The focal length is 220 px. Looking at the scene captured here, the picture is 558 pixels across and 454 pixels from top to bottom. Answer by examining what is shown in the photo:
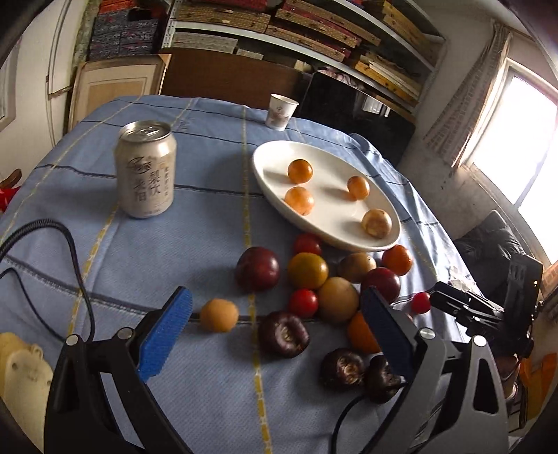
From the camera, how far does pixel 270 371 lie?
0.465 ft

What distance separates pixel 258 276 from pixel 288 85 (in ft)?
4.323

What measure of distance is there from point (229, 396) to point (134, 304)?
103 mm

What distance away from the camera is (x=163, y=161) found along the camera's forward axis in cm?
16.8

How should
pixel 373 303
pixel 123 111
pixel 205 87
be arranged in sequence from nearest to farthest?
pixel 373 303, pixel 123 111, pixel 205 87

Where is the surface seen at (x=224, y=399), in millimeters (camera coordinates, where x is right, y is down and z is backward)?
(-37, 120, -114)

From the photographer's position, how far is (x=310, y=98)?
1.114 metres

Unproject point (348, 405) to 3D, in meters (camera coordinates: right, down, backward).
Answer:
(0.061, 0.147, -0.128)

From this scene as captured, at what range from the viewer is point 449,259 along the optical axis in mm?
365

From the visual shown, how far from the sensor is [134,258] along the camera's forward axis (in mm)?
166

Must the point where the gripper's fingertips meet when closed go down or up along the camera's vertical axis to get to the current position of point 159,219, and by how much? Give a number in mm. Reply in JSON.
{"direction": "up", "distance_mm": 47}

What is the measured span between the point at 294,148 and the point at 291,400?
0.377 metres

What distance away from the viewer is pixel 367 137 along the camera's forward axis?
1.338 meters

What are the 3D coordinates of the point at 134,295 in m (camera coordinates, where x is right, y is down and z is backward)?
(-0.118, 0.054, -0.144)

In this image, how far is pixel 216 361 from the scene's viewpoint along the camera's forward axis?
134 millimetres

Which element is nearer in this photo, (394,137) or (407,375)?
(407,375)

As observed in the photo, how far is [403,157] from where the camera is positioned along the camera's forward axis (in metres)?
1.536

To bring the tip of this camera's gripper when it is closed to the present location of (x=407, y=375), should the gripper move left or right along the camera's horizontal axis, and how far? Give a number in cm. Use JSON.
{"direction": "right", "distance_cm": 4.8}

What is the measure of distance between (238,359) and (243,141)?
37.8 cm

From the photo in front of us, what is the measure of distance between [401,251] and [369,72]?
1415 millimetres

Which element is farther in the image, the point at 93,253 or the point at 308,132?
the point at 308,132

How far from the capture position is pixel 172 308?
3.34 inches

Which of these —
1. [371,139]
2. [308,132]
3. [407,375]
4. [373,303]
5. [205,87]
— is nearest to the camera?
[407,375]

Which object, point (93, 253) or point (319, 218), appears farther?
point (319, 218)

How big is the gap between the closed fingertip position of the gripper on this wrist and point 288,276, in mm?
76

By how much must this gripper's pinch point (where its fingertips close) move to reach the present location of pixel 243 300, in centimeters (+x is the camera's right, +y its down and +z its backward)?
(-2.8, 2.7, -4.9)

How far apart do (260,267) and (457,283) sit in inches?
16.29
